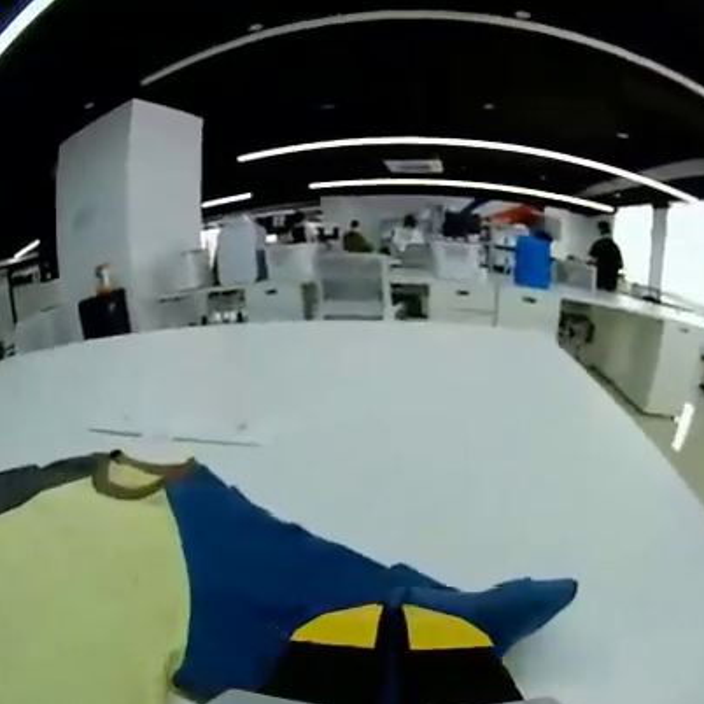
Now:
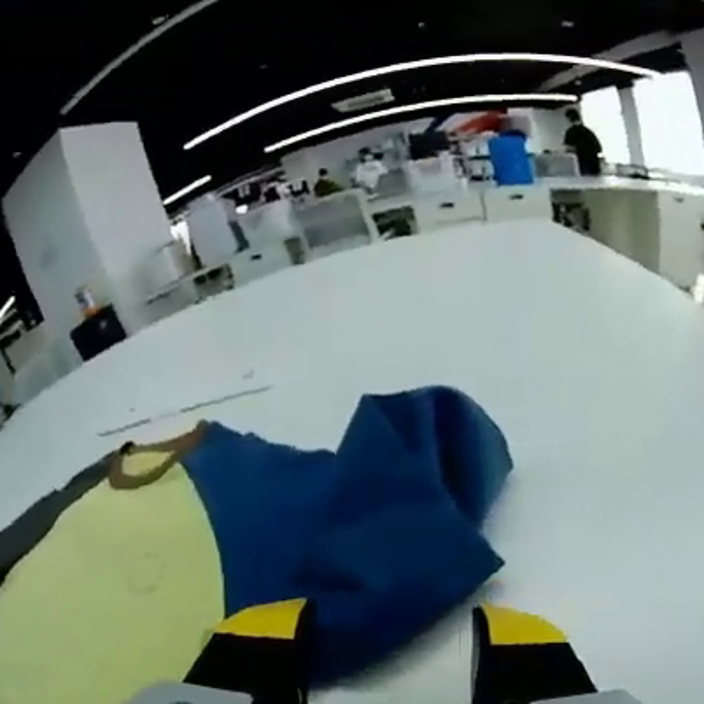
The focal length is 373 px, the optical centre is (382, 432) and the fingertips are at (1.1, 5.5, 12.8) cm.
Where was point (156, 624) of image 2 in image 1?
[120, 631]
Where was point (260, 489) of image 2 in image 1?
[236, 542]
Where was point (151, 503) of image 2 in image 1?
[131, 518]
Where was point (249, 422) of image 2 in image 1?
[234, 475]
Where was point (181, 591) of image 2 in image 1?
[147, 608]
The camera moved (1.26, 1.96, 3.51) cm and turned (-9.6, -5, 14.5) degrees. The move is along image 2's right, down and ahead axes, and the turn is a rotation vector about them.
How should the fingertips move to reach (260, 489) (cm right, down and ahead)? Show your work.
Match in image 1: (236, 542)
Lens distortion: too large to triangulate
Depth ≈ 22.6 cm
Right of the camera ≈ -7.8 cm
Down from the camera ≈ 3.6 cm
From the fingertips = (right, down, depth) − fingertips = (-7.8, 3.6, 22.6) − (1.1, 5.5, 12.8) = (-8.9, -1.9, 9.8) cm
Between the fingers? no
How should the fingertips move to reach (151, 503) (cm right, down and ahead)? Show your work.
Match in image 1: (131, 518)
Lens distortion: too large to triangulate
Depth ≈ 24.1 cm
Right of the camera ≈ -17.6 cm
Down from the camera ≈ 5.4 cm
From the fingertips = (right, down, depth) − fingertips = (-17.6, 5.4, 24.1) − (1.1, 5.5, 12.8) = (-18.7, -0.1, 11.3) cm
Between the fingers? no
